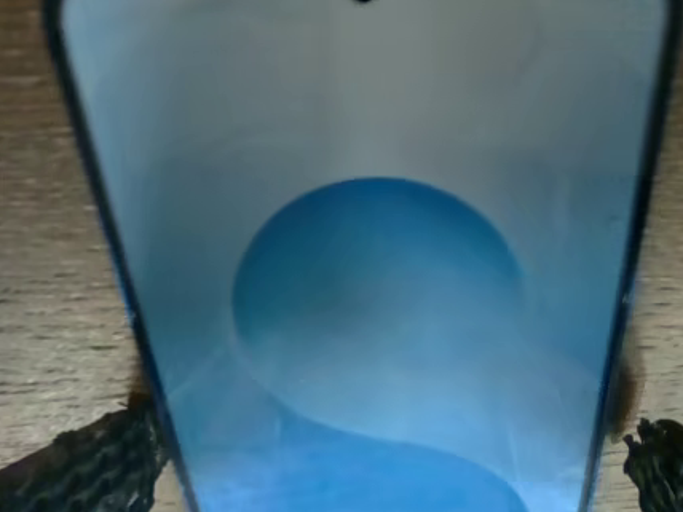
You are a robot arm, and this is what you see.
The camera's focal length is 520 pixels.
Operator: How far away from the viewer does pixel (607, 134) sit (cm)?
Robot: 7 centimeters
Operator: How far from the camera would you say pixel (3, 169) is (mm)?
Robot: 84 millimeters
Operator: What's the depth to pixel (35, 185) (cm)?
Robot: 9 centimeters
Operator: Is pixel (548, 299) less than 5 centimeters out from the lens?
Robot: no
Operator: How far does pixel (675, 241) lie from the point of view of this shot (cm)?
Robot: 8 centimeters
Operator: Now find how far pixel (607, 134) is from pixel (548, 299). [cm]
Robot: 3 centimeters
